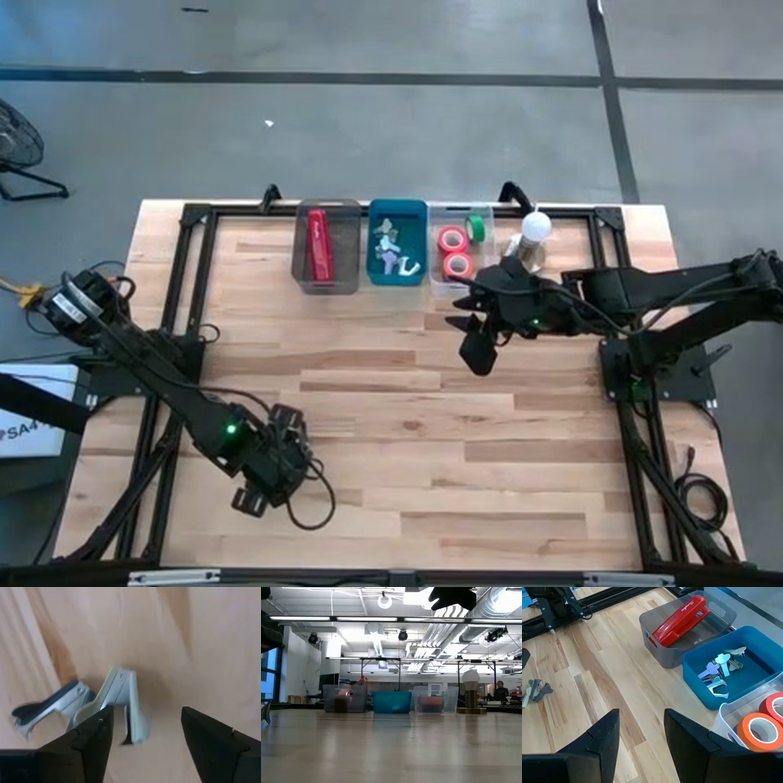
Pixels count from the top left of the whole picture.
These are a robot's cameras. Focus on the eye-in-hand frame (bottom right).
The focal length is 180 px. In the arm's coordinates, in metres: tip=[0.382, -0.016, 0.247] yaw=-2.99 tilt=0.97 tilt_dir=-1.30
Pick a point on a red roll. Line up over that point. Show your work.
Red roll: pixel (779, 707)
Spot straight below the gripper: (658, 773)
Gap right in the image ≈ 0.228 m
Gap up in the image ≈ 0.100 m
Image right, in the arm's axes = (cos(yaw), sin(yaw)) = (cos(-2.99), sin(-2.99)) = (-0.989, -0.151)
Image up, in the arm's axes = (-sin(yaw), cos(yaw)) = (0.151, -0.989)
Move = gap right * image right + gap up * image up = 0.228 * (-0.989, -0.151) + 0.100 * (0.151, -0.989) = (-0.210, -0.133) m
Goal = tip + move = (0.382, -0.016) + (-0.210, -0.133) = (0.172, -0.149) m
Length of the move = sqrt((-0.210)^2 + (-0.133)^2) = 0.249 m
Lined up already (within 0.02 m)? 0.249 >= 0.02, so no
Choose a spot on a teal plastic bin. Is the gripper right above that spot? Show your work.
Teal plastic bin: pixel (706, 693)
Spot straight below the gripper: (658, 773)
Gap right in the image ≈ 0.105 m
Gap up in the image ≈ 0.132 m
Image right, in the arm's axes = (cos(yaw), sin(yaw)) = (cos(-2.99), sin(-2.99)) = (-0.989, -0.151)
Image up, in the arm's axes = (-sin(yaw), cos(yaw)) = (0.151, -0.989)
Move = gap right * image right + gap up * image up = 0.105 * (-0.989, -0.151) + 0.132 * (0.151, -0.989) = (-0.084, -0.146) m
Goal = tip + move = (0.382, -0.016) + (-0.084, -0.146) = (0.298, -0.162) m
Length of the move = sqrt((-0.084)^2 + (-0.146)^2) = 0.168 m
Lined up (within 0.02 m)? 0.168 >= 0.02, so no
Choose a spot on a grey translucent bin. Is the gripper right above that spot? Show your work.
Grey translucent bin: pixel (667, 654)
Spot straight below the gripper: (658, 773)
Gap right in the image ≈ 0.045 m
Gap up in the image ≈ 0.229 m
Image right, in the arm's axes = (cos(yaw), sin(yaw)) = (cos(-2.99), sin(-2.99)) = (-0.989, -0.151)
Image up, in the arm's axes = (-sin(yaw), cos(yaw)) = (0.151, -0.989)
Move = gap right * image right + gap up * image up = 0.045 * (-0.989, -0.151) + 0.229 * (0.151, -0.989) = (-0.010, -0.233) m
Goal = tip + move = (0.382, -0.016) + (-0.010, -0.233) = (0.372, -0.249) m
Length of the move = sqrt((-0.010)^2 + (-0.233)^2) = 0.233 m
Lined up (within 0.02 m)? 0.233 >= 0.02, so no
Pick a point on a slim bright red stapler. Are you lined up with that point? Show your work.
Slim bright red stapler: pixel (678, 620)
Spot straight below the gripper: (658, 773)
Gap right in the image ≈ 0.081 m
Gap up in the image ≈ 0.318 m
Image right, in the arm's axes = (cos(yaw), sin(yaw)) = (cos(-2.99), sin(-2.99)) = (-0.989, -0.151)
Image up, in the arm's axes = (-sin(yaw), cos(yaw)) = (0.151, -0.989)
Move = gap right * image right + gap up * image up = 0.081 * (-0.989, -0.151) + 0.318 * (0.151, -0.989) = (-0.032, -0.327) m
Goal = tip + move = (0.382, -0.016) + (-0.032, -0.327) = (0.350, -0.343) m
Length of the move = sqrt((-0.032)^2 + (-0.327)^2) = 0.329 m
Lined up (within 0.02 m)? 0.329 >= 0.02, so no
